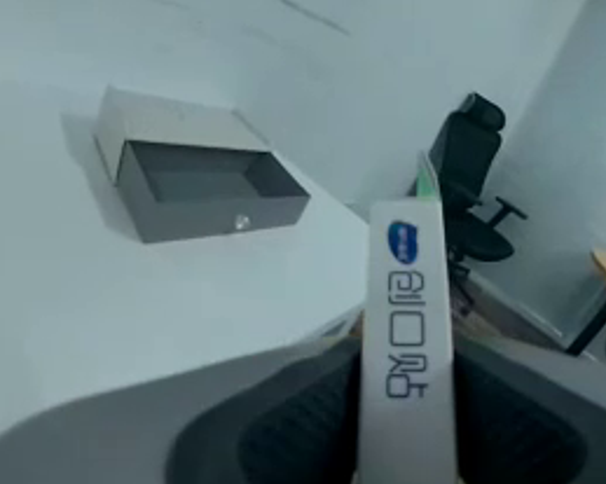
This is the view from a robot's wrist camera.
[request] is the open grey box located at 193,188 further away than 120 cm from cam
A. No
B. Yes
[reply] A. No
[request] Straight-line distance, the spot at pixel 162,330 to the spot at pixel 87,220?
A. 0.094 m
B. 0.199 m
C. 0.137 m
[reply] C. 0.137 m
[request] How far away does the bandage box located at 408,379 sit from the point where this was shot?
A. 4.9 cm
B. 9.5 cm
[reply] B. 9.5 cm
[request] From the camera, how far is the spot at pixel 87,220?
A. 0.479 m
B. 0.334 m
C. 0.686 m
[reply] B. 0.334 m
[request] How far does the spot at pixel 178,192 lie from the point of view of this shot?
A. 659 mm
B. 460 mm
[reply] B. 460 mm
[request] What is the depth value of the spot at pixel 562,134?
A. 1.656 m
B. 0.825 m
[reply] A. 1.656 m
